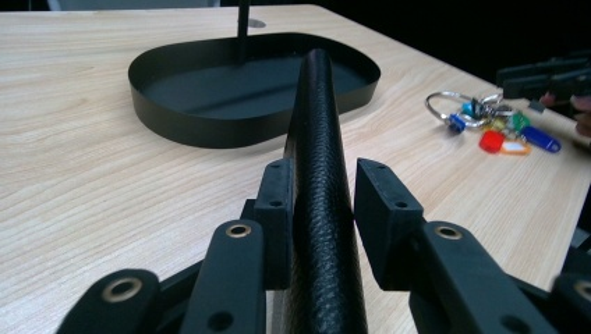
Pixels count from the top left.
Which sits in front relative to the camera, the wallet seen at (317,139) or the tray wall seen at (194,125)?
From the camera's viewpoint, the closer of the wallet seen at (317,139) and the tray wall seen at (194,125) is the wallet.
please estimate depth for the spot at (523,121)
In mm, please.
The z-distance from the camera to the spot at (523,121) is 384mm.
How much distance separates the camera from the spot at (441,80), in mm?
Seen from the camera, the spot at (441,80) lies at a depth of 498mm.
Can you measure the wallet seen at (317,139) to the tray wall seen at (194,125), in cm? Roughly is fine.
The distance separating the wallet seen at (317,139) and the tray wall seen at (194,125) is roughly 13cm.
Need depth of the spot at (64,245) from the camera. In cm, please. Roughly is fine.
The z-distance from the camera to the spot at (64,245) is 17cm.
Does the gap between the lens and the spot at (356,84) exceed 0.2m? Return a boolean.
true
